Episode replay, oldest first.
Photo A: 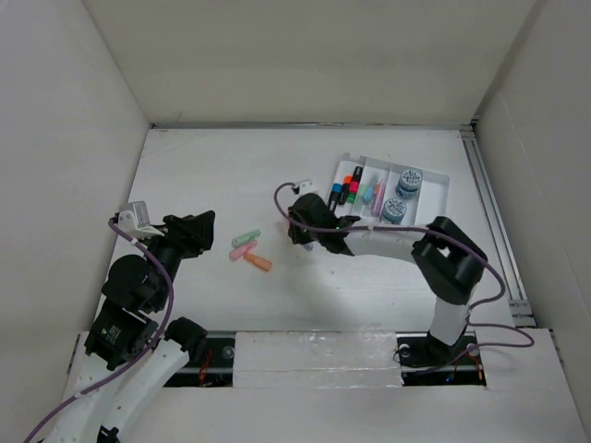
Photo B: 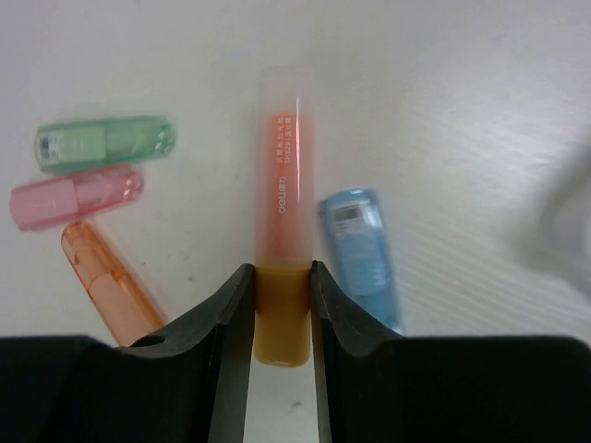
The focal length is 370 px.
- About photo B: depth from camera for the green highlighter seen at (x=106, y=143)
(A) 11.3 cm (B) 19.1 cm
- (B) 19.1 cm
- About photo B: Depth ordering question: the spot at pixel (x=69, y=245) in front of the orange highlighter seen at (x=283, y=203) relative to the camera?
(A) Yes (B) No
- (B) No
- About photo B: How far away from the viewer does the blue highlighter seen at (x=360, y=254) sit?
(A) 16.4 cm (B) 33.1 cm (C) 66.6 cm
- (A) 16.4 cm
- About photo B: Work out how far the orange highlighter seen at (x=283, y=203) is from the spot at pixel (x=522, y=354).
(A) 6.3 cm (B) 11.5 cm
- (B) 11.5 cm
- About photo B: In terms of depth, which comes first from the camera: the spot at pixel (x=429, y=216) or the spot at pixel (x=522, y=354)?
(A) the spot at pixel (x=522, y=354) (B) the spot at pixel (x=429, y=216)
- (A) the spot at pixel (x=522, y=354)
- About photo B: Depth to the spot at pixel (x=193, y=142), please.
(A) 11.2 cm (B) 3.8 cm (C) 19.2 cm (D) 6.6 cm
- (C) 19.2 cm
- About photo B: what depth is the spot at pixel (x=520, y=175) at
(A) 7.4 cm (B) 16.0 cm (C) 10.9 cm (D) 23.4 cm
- (B) 16.0 cm
